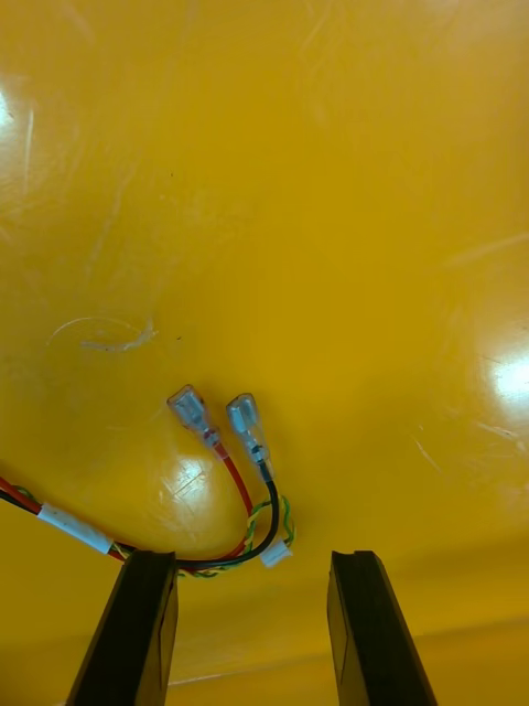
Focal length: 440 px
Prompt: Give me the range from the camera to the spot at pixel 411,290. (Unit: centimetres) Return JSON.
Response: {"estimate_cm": 9.6}

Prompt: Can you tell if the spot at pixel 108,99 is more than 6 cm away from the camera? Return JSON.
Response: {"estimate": true}

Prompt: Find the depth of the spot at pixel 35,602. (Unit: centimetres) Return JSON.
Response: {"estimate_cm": 14.8}

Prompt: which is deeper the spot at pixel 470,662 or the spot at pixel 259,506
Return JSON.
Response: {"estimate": "spot at pixel 470,662"}

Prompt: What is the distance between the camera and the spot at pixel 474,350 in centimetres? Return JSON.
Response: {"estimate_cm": 10.2}

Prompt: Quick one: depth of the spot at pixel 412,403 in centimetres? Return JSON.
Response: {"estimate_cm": 10.9}

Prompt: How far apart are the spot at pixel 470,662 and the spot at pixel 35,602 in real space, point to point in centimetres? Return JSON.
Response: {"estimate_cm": 15.0}

